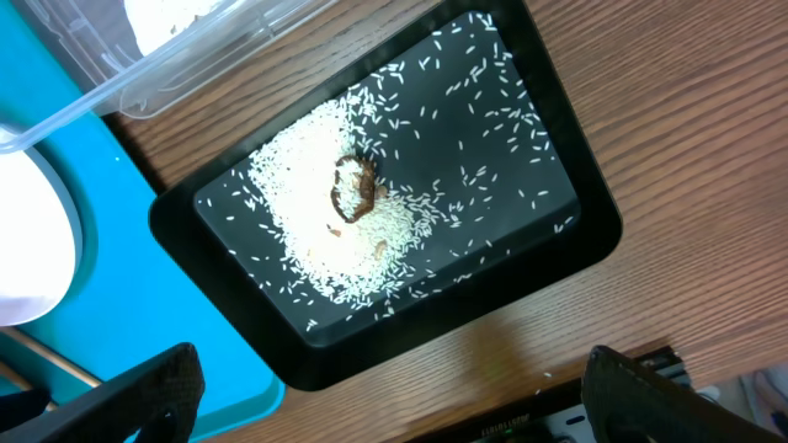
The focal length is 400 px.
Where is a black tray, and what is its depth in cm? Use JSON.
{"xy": [534, 256], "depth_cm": 29.6}
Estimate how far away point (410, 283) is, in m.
0.317
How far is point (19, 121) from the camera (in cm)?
28.2
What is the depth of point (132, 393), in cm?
7.1
